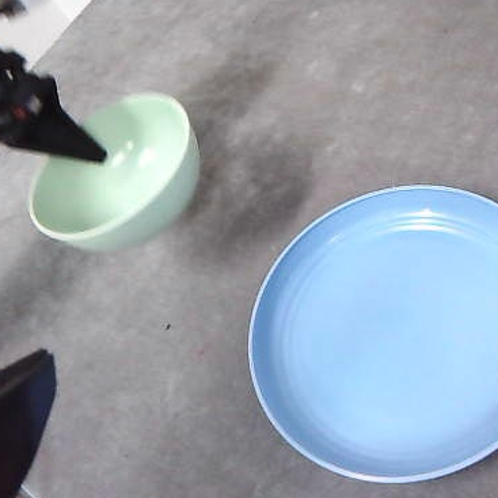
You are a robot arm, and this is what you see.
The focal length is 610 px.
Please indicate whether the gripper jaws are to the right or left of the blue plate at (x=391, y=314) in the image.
Left
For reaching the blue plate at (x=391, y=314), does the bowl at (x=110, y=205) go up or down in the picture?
Down
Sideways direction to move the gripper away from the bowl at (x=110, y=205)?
Right
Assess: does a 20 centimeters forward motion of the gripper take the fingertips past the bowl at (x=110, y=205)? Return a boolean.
False
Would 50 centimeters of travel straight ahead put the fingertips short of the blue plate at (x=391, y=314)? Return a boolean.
False
